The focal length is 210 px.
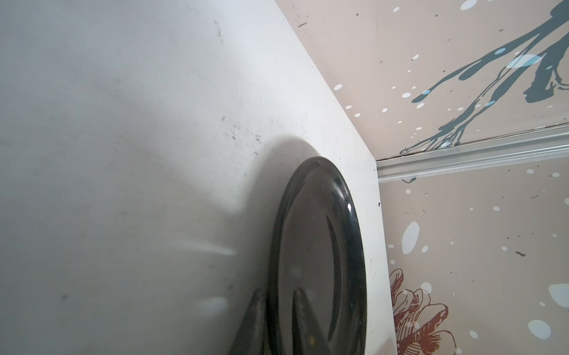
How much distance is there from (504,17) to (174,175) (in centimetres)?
31.6

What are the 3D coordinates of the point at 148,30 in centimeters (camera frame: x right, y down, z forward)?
(-5.0, -5.0, 7.6)

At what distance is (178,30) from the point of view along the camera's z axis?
8.7cm

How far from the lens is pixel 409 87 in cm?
29.2

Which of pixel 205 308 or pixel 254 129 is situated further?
pixel 254 129

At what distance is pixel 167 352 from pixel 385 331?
35.7 cm

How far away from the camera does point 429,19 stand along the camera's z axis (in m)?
0.208

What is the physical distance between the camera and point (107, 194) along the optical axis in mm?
59

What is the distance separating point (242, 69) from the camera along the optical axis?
0.389 ft

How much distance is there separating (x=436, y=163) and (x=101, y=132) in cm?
54.4

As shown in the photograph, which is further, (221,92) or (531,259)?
(531,259)

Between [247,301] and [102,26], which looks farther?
[247,301]

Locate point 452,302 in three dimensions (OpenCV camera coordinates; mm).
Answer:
(307, 214, 398)

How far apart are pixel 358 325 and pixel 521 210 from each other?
413 millimetres

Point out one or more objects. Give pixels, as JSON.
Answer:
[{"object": "plate", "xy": [318, 254]}]

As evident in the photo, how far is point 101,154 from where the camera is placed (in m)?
0.059

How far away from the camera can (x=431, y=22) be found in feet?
0.695

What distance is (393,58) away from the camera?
0.248m
